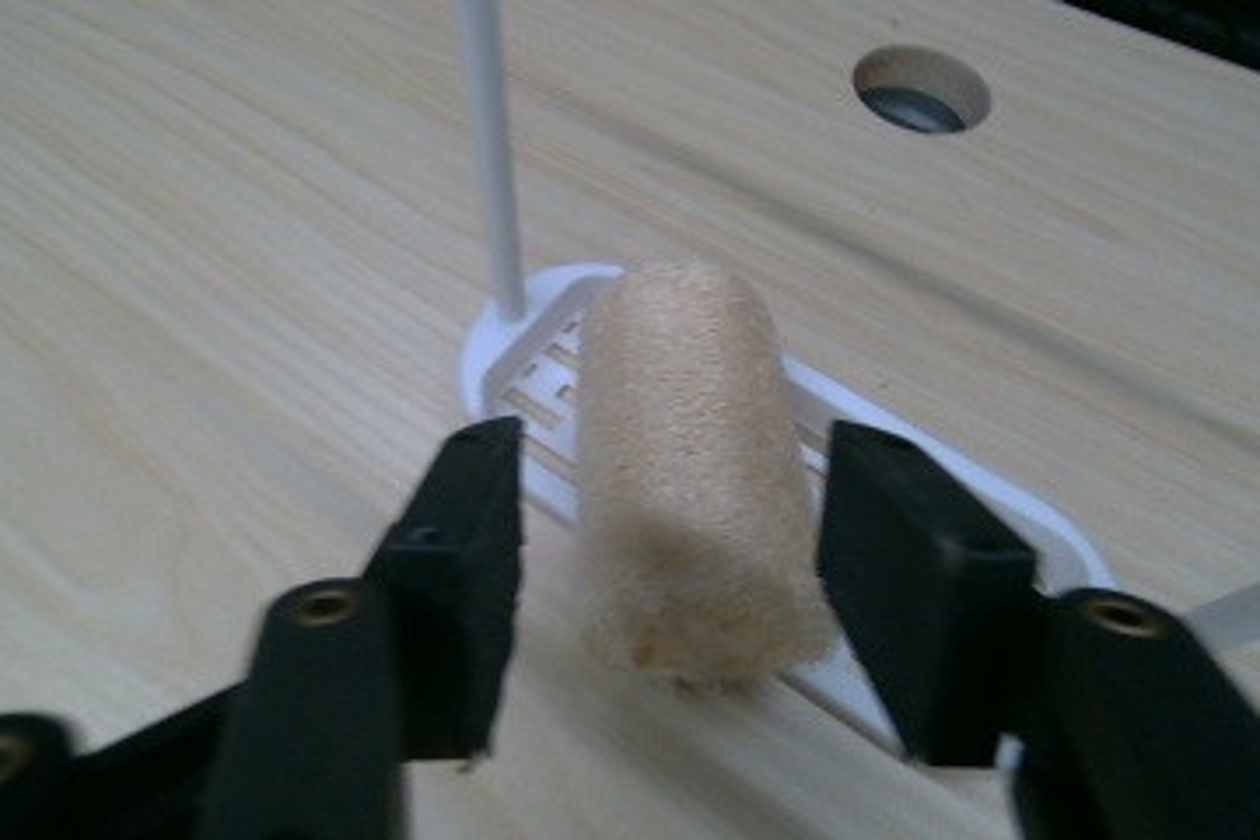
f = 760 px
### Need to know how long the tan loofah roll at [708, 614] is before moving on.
0.085 meters

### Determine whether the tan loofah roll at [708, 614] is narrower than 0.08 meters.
Yes

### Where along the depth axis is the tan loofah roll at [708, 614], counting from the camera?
0.137 meters

